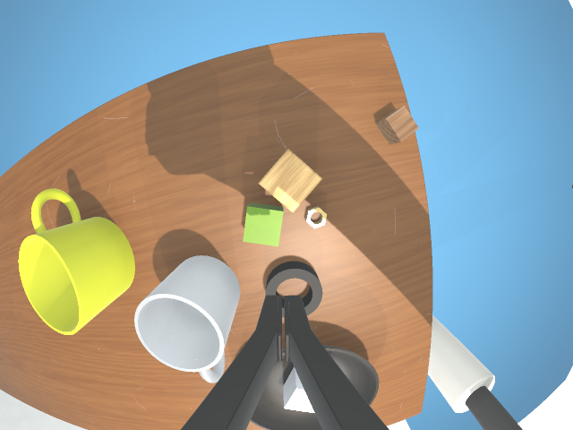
Relative to the jaws, the side-to-side position of the roll of tape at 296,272 is 1.1 cm to the right.
To grasp the nut, the jaws have to slide right.
To face the mug at 183,323 head-on, the hand should translate 9.1 cm to the left and 8.0 cm down.
The left/right displacement of the mug at 85,261 relative to the tool tip is 15.4 cm to the left.
The cube at 397,125 is located 16.9 cm from the end effector's fingertips.
Relative to the jaws, the side-to-side position of the cube at 290,180 is 0.6 cm to the right.
